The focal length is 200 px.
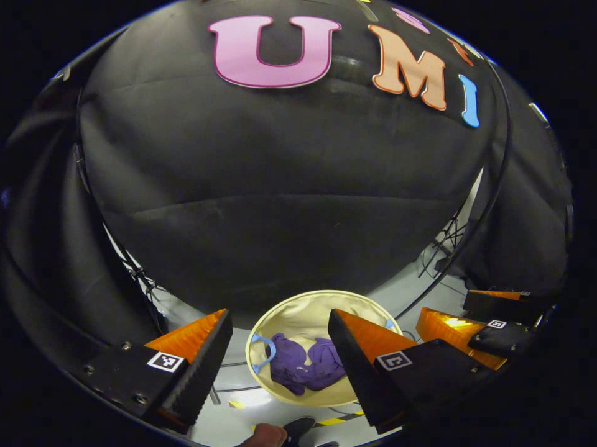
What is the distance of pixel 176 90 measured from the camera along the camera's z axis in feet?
0.849

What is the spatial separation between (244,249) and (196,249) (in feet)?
0.432

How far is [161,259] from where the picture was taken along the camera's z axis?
0.455 metres

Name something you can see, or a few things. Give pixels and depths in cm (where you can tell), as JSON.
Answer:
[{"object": "round cream laundry hamper", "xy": [311, 310], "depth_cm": 53.5}, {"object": "blue handle", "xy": [263, 354]}, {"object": "purple clothes", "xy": [303, 370]}]

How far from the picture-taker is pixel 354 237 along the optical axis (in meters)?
0.626

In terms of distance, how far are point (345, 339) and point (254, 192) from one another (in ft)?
1.317

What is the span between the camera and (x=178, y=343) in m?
0.081

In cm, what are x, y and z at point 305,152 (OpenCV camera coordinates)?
(1.8, -18.5, 43.0)

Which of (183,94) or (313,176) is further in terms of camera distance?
(313,176)

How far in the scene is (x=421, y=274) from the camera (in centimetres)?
116.3

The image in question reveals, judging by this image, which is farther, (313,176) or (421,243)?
(421,243)

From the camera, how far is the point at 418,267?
3.981 feet

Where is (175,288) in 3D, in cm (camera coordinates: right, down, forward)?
(-40.3, 24.6, 53.6)

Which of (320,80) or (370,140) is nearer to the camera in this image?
(320,80)

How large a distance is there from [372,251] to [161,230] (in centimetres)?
68.5

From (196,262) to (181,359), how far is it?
1.619 feet

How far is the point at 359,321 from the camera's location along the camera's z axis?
0.409ft

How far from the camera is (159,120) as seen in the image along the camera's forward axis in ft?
0.923
